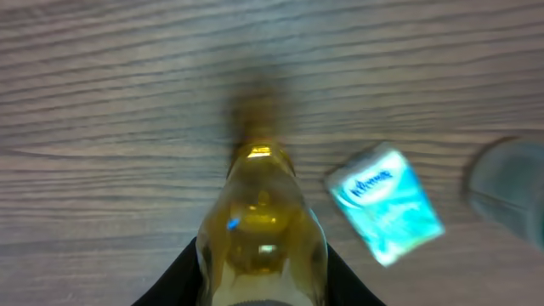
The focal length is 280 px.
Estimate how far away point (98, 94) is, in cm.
18.1
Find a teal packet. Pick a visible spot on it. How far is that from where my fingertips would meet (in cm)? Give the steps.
Where the fingertips would meet: at (268, 252), depth ~ 9.5 cm
Teal packet: at (375, 187), depth ~ 18.1 cm
Forward = object depth - fingertip depth = 18.1 - 9.5 = 8.6 cm
Right of the fingertips ~ 7.0 cm
Down from the fingertips ~ -1.1 cm
Straight-line distance = sqrt(forward**2 + right**2 + down**2) = sqrt(8.6**2 + 7.0**2 + (-1.1)**2) = 11.1 cm
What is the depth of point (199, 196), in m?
0.205
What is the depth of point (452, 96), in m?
0.196
